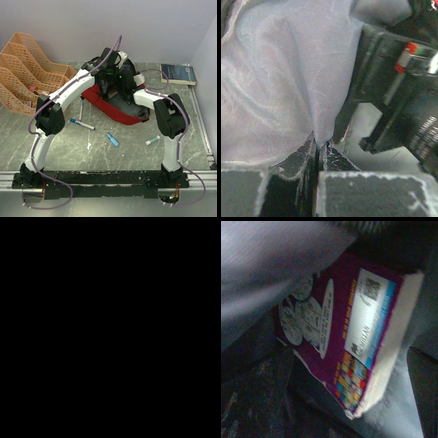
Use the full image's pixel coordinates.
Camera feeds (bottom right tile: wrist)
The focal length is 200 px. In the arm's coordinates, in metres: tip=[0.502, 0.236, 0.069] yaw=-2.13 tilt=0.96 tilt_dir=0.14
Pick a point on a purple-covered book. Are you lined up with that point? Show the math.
Purple-covered book: at (352, 338)
Spot straight below the gripper: (351, 352)
Error right in the image ~ 0.003 m
Error up in the image ~ 0.012 m
Image right, in the arm's axes = (cos(yaw), sin(yaw)) = (cos(-2.13), sin(-2.13)) = (-0.531, -0.848)
Image up, in the arm's axes = (-sin(yaw), cos(yaw)) = (0.848, -0.531)
Move = error right * image right + error up * image up = 0.003 * (-0.531, -0.848) + 0.012 * (0.848, -0.531) = (0.009, -0.009) m
Goal = tip + move = (0.502, 0.236) + (0.009, -0.009) = (0.511, 0.227) m
Length of the move = sqrt(0.009**2 + (-0.009)**2) = 0.013 m
Lined up (within 0.02 m)? 0.013 < 0.02, so yes
